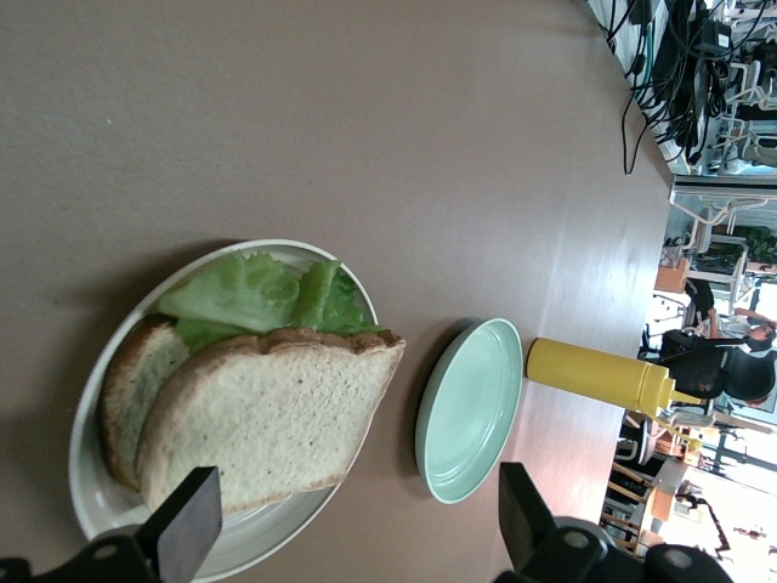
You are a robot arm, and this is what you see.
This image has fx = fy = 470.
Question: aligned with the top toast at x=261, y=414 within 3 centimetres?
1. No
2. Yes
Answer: 1.

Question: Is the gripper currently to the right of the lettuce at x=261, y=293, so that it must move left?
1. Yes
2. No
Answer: 1.

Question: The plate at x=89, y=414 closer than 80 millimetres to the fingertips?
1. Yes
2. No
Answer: 2.

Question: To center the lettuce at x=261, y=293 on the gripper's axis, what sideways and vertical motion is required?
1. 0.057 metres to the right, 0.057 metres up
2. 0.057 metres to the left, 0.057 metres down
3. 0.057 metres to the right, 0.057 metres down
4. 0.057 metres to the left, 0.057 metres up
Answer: 4.

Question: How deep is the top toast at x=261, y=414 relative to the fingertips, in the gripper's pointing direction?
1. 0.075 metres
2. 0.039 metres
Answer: 1.

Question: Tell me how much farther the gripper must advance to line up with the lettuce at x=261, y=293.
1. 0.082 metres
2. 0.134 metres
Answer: 1.

